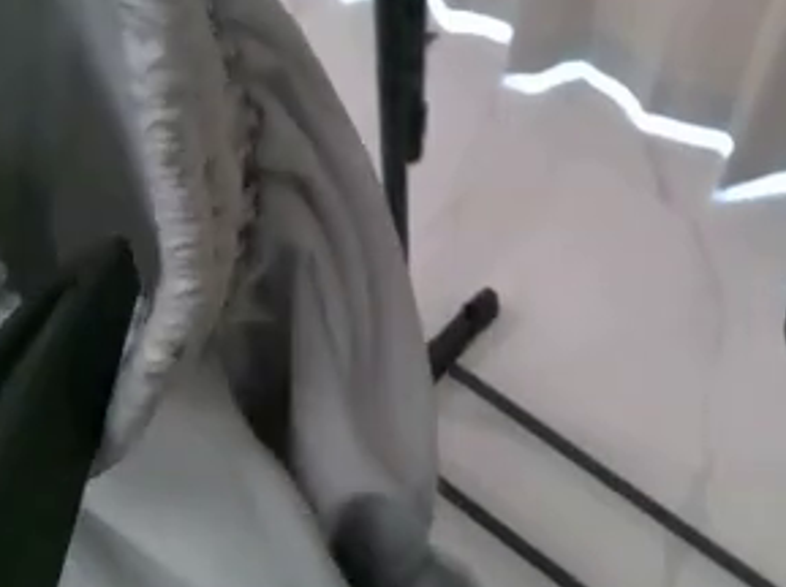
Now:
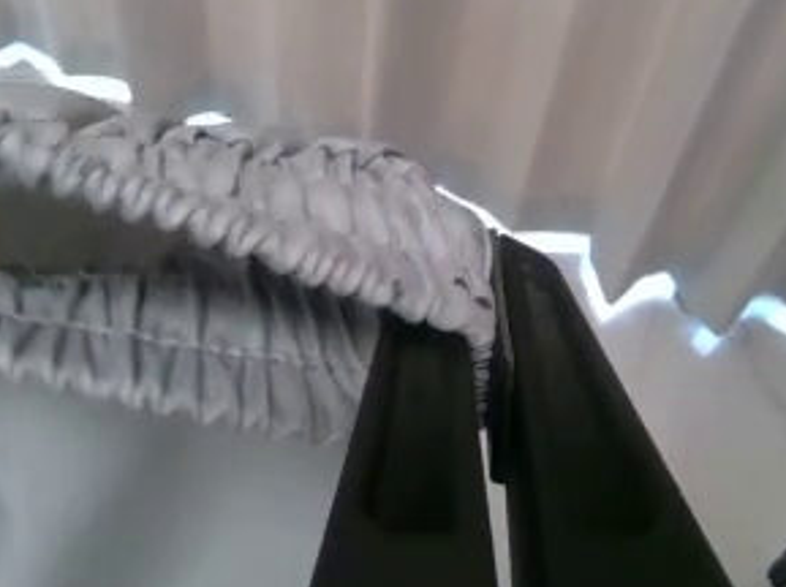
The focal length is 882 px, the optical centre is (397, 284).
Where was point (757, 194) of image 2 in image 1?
out of view
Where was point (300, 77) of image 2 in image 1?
[686, 40]
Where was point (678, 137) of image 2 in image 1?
out of view
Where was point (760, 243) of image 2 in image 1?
out of view
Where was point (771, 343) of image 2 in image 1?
out of view
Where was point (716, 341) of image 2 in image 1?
out of view
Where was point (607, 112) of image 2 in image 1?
out of view
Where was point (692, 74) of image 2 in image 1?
out of view
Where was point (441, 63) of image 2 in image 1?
out of view
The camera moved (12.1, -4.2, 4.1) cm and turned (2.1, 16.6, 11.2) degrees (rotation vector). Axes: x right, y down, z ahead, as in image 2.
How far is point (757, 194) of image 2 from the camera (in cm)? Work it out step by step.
In image 1: out of view, so can't triangulate
Estimated depth ≈ 114.9 cm
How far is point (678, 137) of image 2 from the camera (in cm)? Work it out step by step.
In image 1: out of view, so can't triangulate
Estimated depth ≈ 113.9 cm
